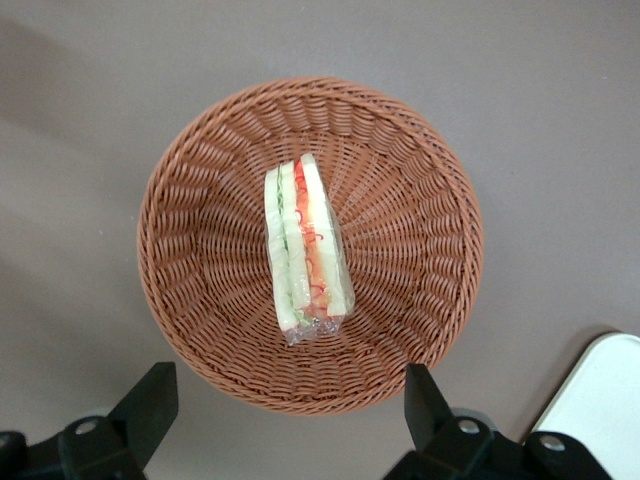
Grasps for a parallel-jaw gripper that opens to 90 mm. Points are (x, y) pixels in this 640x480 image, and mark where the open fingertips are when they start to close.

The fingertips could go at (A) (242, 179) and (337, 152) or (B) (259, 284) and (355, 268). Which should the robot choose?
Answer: B

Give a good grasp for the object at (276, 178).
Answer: [[255, 290], [360, 255]]

